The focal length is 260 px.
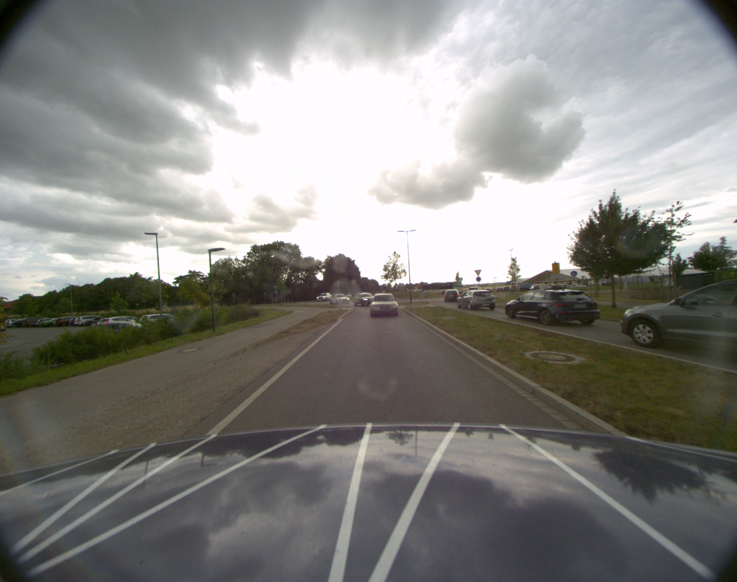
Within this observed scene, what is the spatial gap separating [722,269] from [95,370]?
56.9 m

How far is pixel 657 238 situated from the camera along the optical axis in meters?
13.7

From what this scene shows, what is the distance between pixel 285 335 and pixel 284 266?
66.1m

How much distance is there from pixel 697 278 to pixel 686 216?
17.9 metres

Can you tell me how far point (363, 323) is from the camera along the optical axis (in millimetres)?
13705

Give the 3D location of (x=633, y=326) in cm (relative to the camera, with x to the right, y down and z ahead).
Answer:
(646, 80, 635)

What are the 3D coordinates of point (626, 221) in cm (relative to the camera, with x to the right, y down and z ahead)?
(1504, -423, 1517)

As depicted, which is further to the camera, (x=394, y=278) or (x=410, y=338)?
(x=394, y=278)

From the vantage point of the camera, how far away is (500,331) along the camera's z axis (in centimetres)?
915

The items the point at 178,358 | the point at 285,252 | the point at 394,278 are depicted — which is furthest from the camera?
the point at 285,252

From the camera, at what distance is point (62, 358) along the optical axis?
9878 mm

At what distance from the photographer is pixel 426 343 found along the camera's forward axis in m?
8.05

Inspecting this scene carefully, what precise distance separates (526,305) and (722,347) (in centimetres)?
660

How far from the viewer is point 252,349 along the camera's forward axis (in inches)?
338

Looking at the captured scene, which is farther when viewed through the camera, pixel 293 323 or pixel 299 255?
pixel 299 255

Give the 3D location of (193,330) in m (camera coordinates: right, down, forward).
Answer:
(-10.65, 2.17, 15.58)

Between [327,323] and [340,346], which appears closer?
[340,346]

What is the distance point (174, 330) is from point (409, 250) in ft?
73.3

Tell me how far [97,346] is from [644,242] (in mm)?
26373

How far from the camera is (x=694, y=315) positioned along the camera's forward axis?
5227mm

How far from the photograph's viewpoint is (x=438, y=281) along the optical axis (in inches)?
2384

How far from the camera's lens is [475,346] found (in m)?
6.18

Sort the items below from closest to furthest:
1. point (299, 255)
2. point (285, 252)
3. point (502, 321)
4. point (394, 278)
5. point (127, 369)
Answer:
point (127, 369), point (502, 321), point (394, 278), point (285, 252), point (299, 255)
